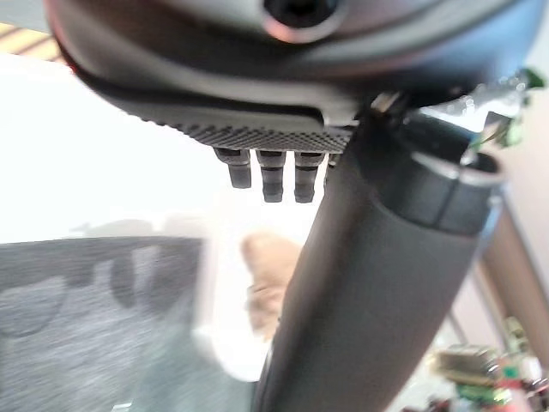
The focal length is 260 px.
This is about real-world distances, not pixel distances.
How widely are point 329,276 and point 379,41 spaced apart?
48 millimetres

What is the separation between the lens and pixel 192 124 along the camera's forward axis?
69 millimetres

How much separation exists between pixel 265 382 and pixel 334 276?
47mm

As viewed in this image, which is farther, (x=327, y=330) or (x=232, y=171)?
(x=232, y=171)

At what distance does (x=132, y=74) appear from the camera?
5.2 centimetres

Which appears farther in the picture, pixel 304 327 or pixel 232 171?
pixel 232 171

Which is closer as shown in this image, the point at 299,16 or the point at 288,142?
the point at 299,16

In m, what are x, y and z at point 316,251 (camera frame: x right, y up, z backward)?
(0.008, -0.009, -0.065)

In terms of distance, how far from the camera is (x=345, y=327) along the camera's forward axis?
0.205 feet

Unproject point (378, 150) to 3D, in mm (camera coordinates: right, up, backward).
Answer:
(20, 14, -55)

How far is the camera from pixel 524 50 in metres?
0.04

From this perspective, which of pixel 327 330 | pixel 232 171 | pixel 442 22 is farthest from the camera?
pixel 232 171

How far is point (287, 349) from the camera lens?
7.2 centimetres

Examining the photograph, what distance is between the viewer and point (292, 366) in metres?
0.07

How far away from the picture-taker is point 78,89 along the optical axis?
2.019 ft

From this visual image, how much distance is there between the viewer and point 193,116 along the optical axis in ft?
0.21

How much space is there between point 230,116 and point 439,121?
0.05 metres

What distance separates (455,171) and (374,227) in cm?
1.8

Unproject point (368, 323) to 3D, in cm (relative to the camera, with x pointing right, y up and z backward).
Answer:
(1.9, -2.5, -6.1)

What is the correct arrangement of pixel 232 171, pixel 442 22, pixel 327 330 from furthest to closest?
pixel 232 171 > pixel 327 330 > pixel 442 22

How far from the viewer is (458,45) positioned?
0.142ft

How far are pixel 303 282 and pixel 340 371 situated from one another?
24 mm
